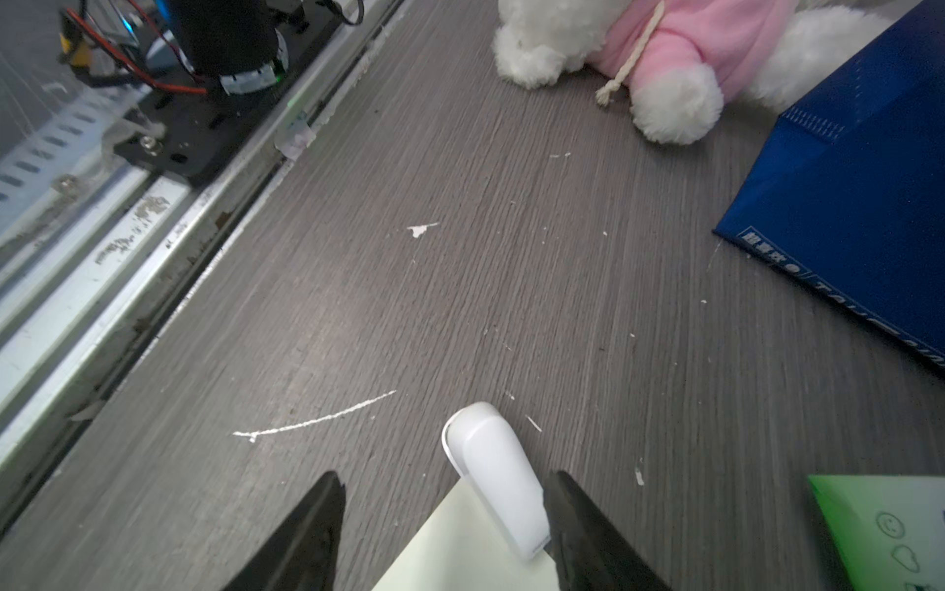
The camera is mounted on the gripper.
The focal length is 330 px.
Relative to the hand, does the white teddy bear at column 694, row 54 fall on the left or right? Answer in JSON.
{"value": "right"}
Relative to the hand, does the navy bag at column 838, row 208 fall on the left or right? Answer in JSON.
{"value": "right"}
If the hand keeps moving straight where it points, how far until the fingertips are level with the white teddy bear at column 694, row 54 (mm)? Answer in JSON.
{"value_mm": 199}
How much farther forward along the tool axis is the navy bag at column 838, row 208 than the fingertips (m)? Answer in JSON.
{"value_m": 0.106}
